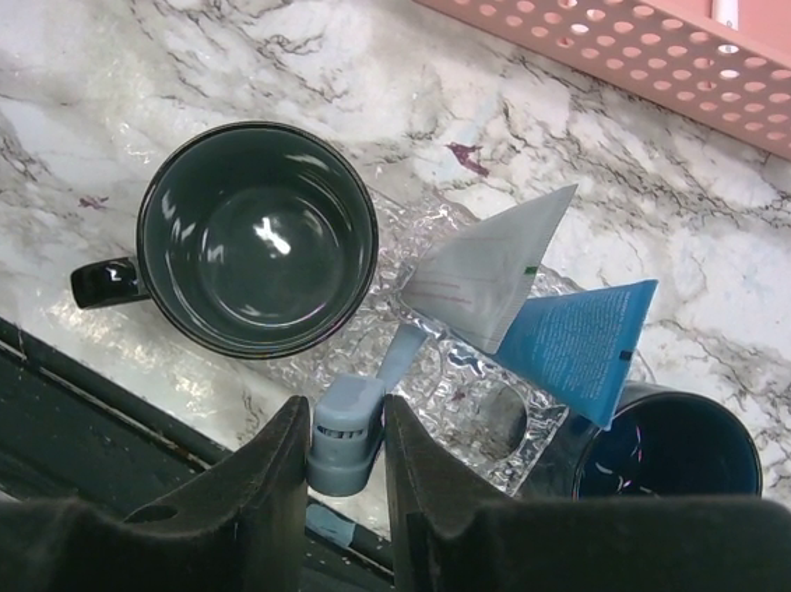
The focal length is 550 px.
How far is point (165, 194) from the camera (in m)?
0.207
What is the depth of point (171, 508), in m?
0.076
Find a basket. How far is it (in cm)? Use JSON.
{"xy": [745, 83], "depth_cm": 26.6}
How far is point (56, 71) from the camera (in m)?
0.278
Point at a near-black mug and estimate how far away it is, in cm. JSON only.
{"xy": [257, 257], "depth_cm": 28.4}
